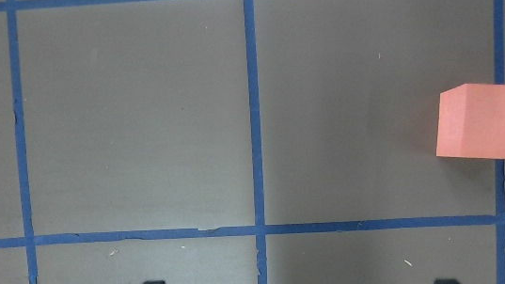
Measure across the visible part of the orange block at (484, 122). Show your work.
Real size ≈ 6.1 cm
Opposite edges: (483, 157), (486, 84)
Apparent size = √((486 − 483)² + (157 − 84)²) = 73 px
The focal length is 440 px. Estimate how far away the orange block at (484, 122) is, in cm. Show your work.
Depth = focal length × real size ÷ apparent size = 440 × 6.1 ÷ 73 = 36.8 cm
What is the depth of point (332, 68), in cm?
43.4
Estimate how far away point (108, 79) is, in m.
0.443
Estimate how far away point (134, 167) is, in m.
0.449
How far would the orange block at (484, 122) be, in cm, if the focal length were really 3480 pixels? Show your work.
Depth = focal length × real size ÷ apparent size = 3480 × 6.1 ÷ 73 = 290.8 cm
